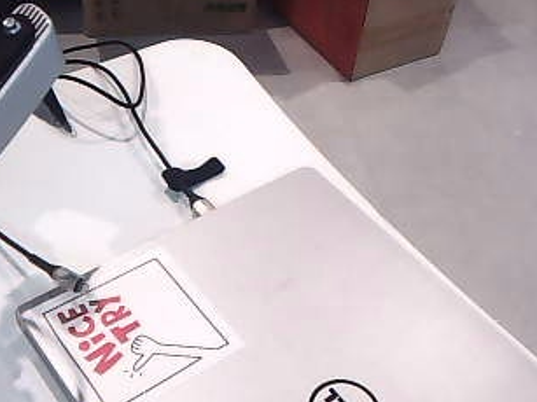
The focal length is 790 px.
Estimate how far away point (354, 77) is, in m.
1.849
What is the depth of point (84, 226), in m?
0.533
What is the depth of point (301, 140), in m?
0.621
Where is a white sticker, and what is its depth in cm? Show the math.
Position in the image: (137, 332)
Endpoints: (56, 373), (195, 289)
Span in pixels = sqrt((195 - 56)^2 + (373 - 289)^2) = 162 px
Actual span: about 9.3 cm
Distance from the camera = focal length * actual span / span in pixels = 790 * 9.3 / 162 = 45.4 cm
